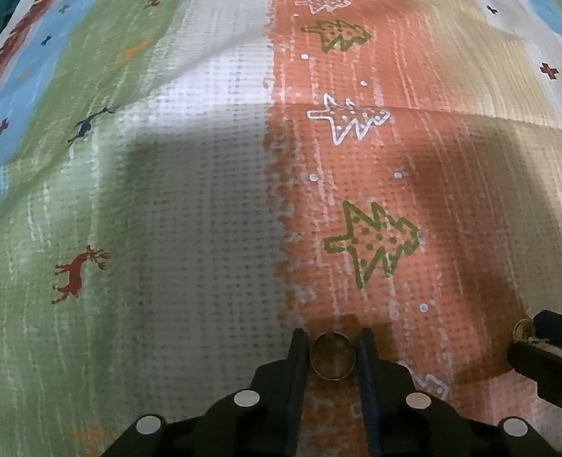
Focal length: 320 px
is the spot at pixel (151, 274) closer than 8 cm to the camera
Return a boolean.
False

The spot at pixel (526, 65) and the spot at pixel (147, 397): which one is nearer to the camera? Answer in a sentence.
Of the spot at pixel (526, 65) and the spot at pixel (147, 397), nearest the camera position is the spot at pixel (147, 397).

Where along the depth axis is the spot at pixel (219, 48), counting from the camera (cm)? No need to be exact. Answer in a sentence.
The z-distance from the camera to the spot at pixel (219, 48) is 17 cm.

